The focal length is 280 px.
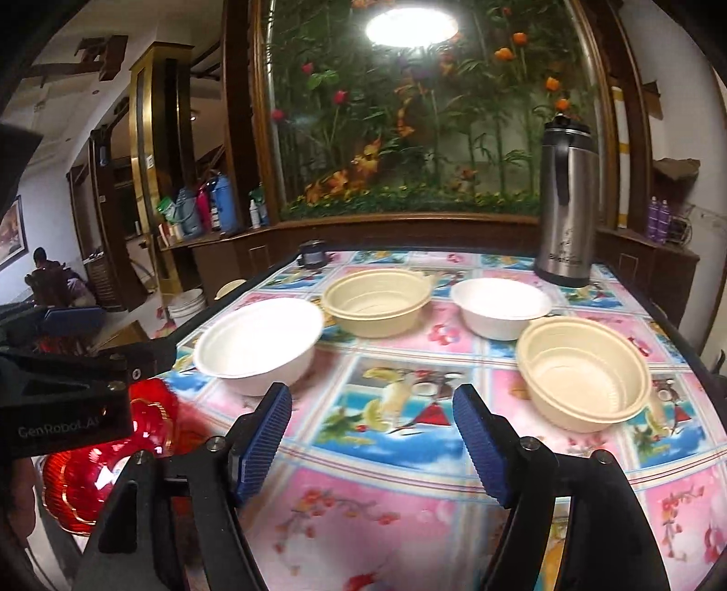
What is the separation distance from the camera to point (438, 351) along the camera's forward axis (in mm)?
304

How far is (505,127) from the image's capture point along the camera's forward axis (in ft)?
3.371

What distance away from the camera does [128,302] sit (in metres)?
2.746

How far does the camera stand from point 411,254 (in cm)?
63.5

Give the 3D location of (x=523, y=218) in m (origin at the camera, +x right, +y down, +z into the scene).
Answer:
(0.716, -0.358, 1.093)

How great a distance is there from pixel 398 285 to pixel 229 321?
241 millimetres

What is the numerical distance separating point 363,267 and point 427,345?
0.311 metres

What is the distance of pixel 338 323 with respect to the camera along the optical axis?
355 mm

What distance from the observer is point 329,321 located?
396mm

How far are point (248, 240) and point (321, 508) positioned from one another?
5.027 feet

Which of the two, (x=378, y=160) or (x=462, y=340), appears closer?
(x=462, y=340)

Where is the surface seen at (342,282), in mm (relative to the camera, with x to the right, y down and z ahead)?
(-30, -19, 412)

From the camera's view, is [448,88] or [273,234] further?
[273,234]

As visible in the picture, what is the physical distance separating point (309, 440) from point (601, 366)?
0.992 feet

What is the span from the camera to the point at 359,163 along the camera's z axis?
1.256 metres

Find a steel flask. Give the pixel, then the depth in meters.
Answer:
(567, 203), 0.355 meters

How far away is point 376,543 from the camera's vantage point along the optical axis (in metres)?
0.125

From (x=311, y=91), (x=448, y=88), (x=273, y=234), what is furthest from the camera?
(x=273, y=234)
